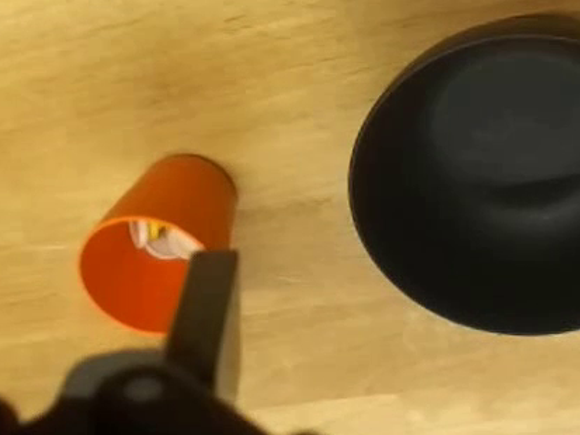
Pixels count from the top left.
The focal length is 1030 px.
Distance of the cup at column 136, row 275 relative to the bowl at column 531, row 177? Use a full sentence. Measured in 3D, the distance from the bowl at column 531, row 177 to the cup at column 136, row 275 is 0.225 metres.
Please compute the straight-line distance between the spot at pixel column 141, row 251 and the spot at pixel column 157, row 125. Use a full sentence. Going straight from the spot at pixel column 141, row 251 to the spot at pixel column 157, row 125 covers 0.073 metres.
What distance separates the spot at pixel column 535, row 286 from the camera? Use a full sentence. Looking through the camera, the spot at pixel column 535, row 286 is about 0.551 metres away.
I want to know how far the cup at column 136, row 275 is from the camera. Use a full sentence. Along the camera's viewing axis, the cup at column 136, row 275 is 0.584 metres out.
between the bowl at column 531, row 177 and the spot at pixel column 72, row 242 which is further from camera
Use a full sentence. Of the bowl at column 531, row 177 and the spot at pixel column 72, row 242, the more remote from the camera is the spot at pixel column 72, row 242.
